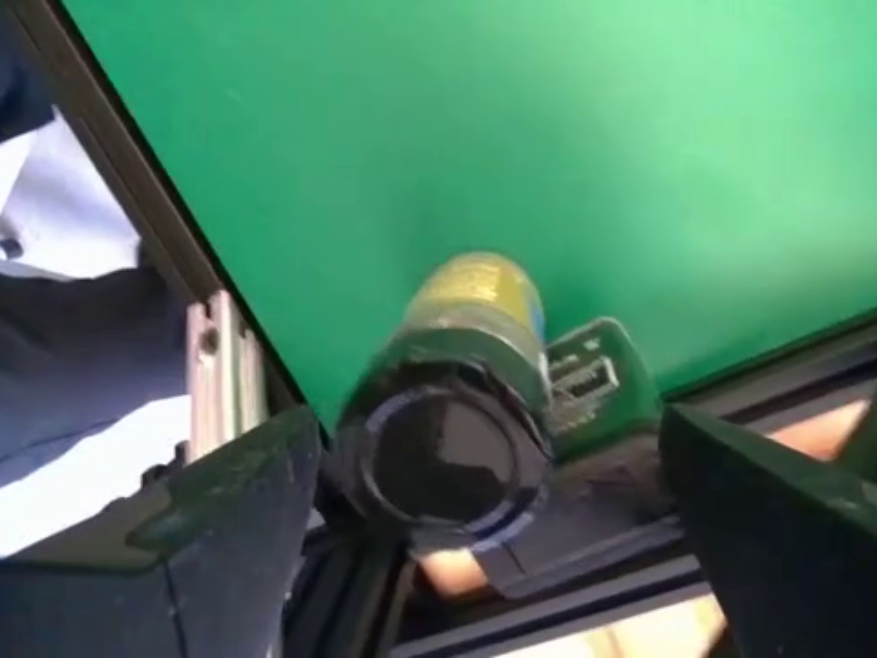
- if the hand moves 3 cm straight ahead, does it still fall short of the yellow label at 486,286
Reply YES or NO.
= YES
